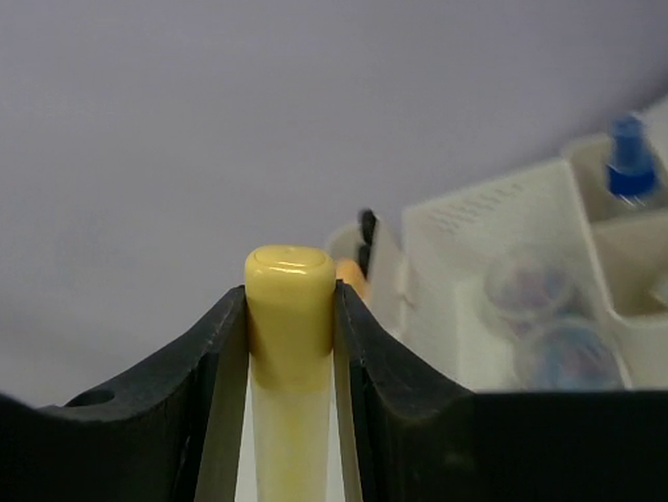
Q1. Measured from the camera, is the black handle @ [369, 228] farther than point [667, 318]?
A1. Yes.

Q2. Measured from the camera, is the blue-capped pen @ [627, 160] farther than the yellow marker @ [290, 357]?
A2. Yes.

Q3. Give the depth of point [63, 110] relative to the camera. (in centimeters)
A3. 38.4 centimeters.

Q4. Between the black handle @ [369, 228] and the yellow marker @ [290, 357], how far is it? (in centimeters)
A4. 20.7 centimeters.

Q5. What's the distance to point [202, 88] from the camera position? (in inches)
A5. 15.6 inches.

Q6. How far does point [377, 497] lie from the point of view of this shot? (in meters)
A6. 0.064 meters.

